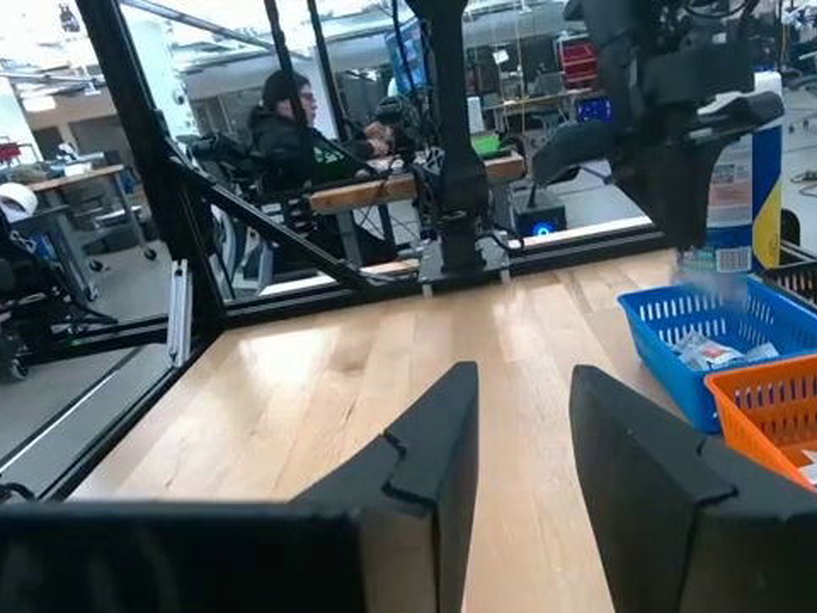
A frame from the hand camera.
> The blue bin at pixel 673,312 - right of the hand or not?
Yes
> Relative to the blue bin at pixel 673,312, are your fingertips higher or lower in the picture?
Lower.
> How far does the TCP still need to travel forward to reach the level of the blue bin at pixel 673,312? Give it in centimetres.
About 37.7cm.
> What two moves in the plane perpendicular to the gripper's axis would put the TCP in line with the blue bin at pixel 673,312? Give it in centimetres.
17.0cm right, then 12.5cm down.
